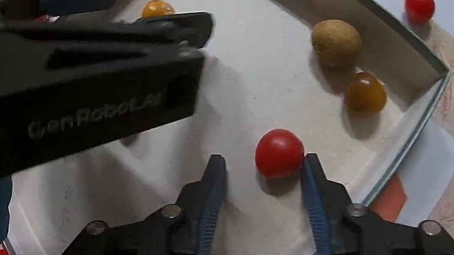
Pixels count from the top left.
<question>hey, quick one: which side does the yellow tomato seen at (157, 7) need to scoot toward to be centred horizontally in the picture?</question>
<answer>right</answer>
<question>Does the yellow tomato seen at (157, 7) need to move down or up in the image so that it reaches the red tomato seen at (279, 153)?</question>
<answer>down</answer>
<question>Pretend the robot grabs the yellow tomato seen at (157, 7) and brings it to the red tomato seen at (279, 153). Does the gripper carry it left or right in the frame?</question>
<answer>right</answer>
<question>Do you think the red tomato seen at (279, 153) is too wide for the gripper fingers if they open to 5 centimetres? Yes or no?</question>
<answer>No</answer>
